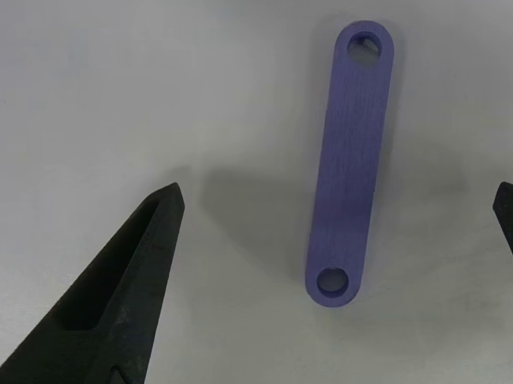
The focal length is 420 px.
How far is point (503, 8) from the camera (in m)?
0.130
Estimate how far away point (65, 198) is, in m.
0.139
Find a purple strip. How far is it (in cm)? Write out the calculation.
Location: (351, 166)
Opposite edges: (330, 307), (368, 21)
Span in the image = sqrt((368 - 330)^2 + (307 - 21)^2) = 289 px
Actual span ≈ 8.8 cm
Depth = focal length * actual span / span in the image = 420 * 8.8 / 289 = 12.8 cm
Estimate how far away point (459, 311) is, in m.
0.141
